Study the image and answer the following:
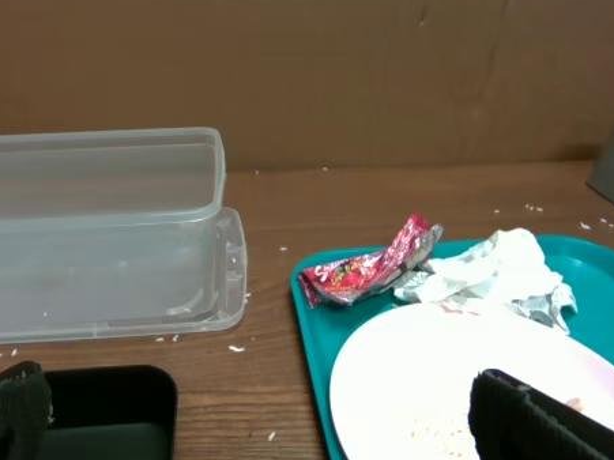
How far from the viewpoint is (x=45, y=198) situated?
42.9 cm

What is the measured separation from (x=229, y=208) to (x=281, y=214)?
0.200ft

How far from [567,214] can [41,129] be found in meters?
0.654

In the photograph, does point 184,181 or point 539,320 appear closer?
point 539,320

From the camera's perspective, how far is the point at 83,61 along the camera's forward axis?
50.9cm

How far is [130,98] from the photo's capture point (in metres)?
0.541

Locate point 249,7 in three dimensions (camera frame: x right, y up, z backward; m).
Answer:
(-0.067, 0.259, -0.509)

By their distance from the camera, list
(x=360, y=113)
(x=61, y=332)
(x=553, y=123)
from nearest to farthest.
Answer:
(x=61, y=332), (x=360, y=113), (x=553, y=123)

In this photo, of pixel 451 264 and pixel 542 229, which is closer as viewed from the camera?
pixel 451 264

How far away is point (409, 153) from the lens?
0.637 meters

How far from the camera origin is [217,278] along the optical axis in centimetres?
39.2

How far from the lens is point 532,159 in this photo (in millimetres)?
674

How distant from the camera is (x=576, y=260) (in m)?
0.443

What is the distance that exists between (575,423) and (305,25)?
0.534m

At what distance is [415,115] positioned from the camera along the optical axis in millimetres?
609

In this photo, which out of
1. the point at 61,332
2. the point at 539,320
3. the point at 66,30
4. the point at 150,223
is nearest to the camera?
the point at 150,223

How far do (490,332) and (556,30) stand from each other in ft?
1.455

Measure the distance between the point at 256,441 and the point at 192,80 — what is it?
0.435 m

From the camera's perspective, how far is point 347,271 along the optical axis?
37.7 cm

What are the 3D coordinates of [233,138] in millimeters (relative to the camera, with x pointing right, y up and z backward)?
(-99, 123, -588)

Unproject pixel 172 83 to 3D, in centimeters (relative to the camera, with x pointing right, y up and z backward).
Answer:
(-16.9, 18.3, -53.9)

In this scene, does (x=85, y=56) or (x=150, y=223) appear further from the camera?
(x=85, y=56)

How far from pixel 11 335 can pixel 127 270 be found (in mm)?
99
